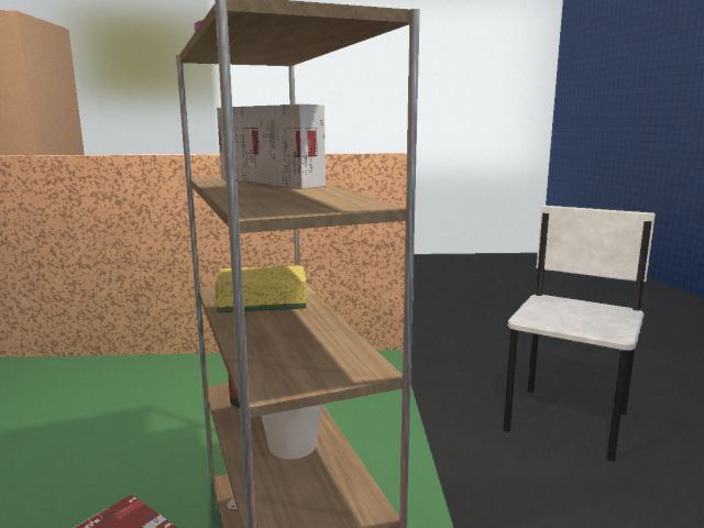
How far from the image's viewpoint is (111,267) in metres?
1.311

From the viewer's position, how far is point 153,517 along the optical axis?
75.5cm

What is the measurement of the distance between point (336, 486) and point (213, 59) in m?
0.532

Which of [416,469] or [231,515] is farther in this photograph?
[416,469]

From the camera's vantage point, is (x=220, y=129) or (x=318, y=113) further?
(x=220, y=129)

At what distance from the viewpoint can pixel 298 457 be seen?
0.659 m

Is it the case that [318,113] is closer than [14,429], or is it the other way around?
[318,113]

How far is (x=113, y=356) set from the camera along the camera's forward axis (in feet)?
4.446

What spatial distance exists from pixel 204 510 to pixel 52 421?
1.443ft

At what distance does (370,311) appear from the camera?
136.1 cm

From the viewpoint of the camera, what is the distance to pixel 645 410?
91.84 inches

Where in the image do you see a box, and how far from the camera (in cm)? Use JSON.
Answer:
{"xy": [278, 144], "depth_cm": 63.5}

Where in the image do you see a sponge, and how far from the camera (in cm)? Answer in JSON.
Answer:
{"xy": [263, 288], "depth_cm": 69.1}

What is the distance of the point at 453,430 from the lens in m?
2.190

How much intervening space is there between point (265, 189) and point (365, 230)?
27.76 inches

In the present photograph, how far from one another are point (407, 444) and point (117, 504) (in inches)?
19.43

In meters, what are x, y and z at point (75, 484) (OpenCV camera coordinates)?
(-0.442, 0.352, 0.878)

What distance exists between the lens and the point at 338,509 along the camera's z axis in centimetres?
57.2

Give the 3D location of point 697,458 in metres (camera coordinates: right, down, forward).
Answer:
(1.263, 0.709, 2.005)
